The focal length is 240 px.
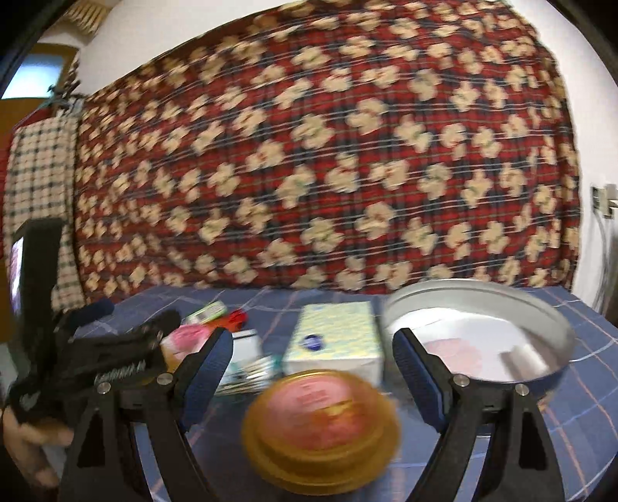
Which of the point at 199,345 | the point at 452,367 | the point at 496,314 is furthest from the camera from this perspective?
the point at 496,314

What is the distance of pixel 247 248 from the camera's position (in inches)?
19.73

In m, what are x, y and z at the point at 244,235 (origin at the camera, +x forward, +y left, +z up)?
(0.492, 0.144, 0.065)

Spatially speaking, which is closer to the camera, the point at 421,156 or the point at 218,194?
the point at 421,156

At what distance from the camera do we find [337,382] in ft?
0.57

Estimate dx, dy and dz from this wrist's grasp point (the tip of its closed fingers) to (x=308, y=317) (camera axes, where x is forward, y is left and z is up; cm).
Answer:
(16.0, 0.5, -2.8)

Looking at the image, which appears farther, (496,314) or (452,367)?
(496,314)

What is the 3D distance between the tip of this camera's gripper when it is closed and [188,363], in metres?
0.07

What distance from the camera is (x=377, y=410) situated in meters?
0.14

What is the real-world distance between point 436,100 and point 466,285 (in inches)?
14.70

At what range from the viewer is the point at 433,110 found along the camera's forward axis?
35.9 centimetres

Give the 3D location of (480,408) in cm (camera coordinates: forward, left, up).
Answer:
(5.2, -5.5, -4.6)

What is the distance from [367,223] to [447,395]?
41.2 cm

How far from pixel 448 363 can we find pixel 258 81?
2.009ft

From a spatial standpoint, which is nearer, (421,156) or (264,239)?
(421,156)

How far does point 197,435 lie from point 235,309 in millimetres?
294

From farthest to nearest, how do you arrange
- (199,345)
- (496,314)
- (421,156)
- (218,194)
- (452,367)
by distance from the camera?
(218,194)
(421,156)
(496,314)
(199,345)
(452,367)

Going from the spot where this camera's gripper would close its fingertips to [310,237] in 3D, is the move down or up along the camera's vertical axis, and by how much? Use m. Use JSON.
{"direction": "up", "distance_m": 0.093}

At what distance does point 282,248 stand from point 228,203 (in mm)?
154

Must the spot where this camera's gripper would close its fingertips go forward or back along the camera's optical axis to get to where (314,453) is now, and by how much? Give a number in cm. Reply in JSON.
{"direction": "back", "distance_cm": 2.0}

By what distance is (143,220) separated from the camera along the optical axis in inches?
20.86

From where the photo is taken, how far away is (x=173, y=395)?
2.58 inches

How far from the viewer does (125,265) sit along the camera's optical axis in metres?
0.63

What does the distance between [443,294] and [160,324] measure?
0.39 meters

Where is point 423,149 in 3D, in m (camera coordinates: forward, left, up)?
(0.387, -0.219, 0.228)

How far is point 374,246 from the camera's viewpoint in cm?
46.3

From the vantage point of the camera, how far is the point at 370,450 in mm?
111
